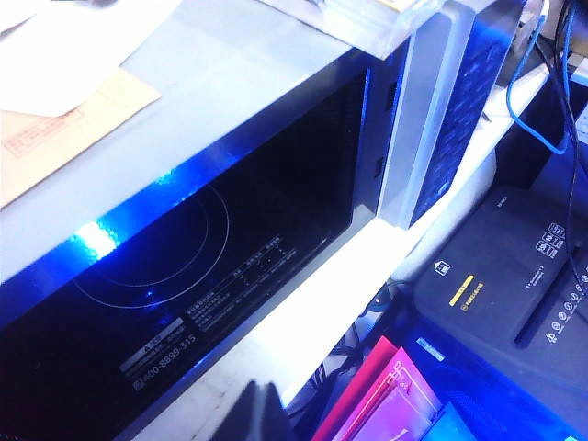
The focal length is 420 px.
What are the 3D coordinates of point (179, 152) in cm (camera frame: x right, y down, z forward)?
(-5.5, -3.1, 18.8)

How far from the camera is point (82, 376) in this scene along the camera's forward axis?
1.118 feet

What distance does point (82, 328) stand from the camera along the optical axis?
1.198 ft

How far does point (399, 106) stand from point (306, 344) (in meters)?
0.237

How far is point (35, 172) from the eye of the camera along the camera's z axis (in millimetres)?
181

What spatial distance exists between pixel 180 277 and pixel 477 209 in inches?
24.91

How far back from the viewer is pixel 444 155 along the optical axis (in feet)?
1.201

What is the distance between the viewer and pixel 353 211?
399mm

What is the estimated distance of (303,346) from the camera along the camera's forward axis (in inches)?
15.99

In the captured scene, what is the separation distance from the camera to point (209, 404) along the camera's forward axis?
0.375m

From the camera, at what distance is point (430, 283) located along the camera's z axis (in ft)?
2.257

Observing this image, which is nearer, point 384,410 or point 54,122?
point 54,122

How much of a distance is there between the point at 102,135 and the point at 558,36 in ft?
2.145

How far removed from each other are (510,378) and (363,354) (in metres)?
0.269

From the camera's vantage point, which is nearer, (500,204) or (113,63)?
(113,63)

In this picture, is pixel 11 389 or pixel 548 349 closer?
pixel 11 389

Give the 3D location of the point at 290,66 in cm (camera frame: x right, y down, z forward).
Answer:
(-0.6, -8.1, 21.8)
